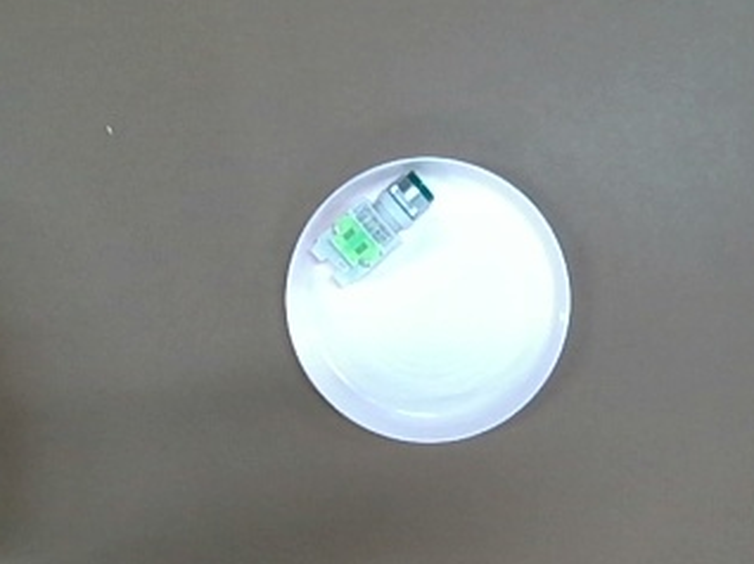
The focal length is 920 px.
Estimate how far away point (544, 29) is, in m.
0.583
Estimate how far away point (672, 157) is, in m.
0.594
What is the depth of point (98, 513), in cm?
64.5
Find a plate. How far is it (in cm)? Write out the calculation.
Pixel: (430, 351)
Edge pixels: (412, 158), (443, 441)
Size in the image = sqrt((443 - 412)**2 + (441 - 158)**2) = 285 px
True size ~ 18.5 cm
Depth = focal length * true size / size in the image = 920 * 18.5 / 285 = 59.7 cm
